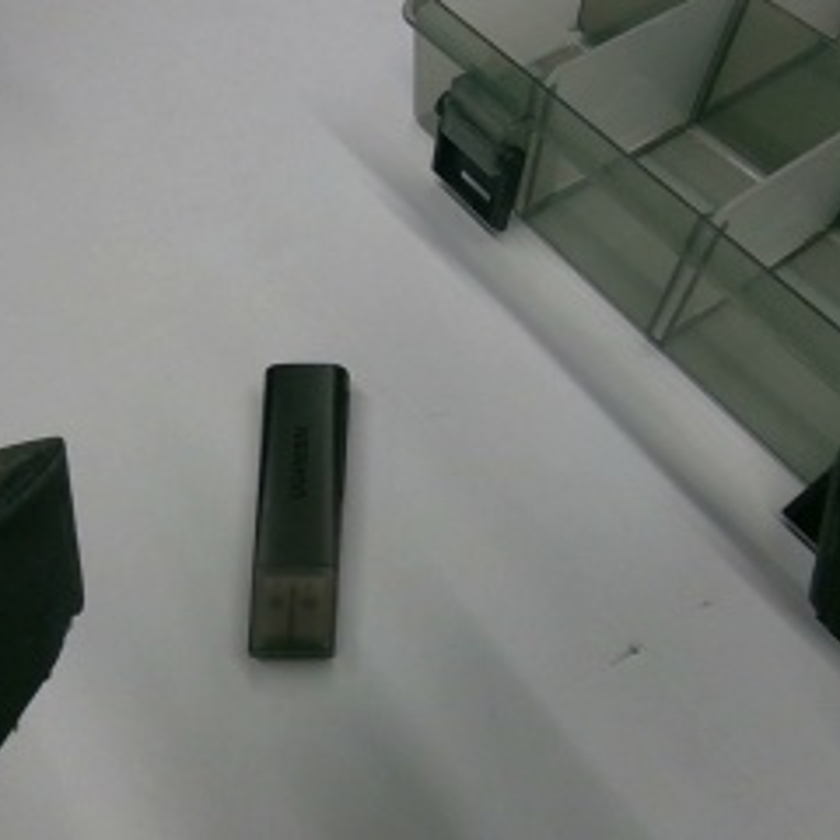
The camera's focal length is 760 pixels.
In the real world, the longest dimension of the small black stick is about 6.0 centimetres.
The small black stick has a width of 1.7 centimetres.
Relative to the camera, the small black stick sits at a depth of 15.0 centimetres.
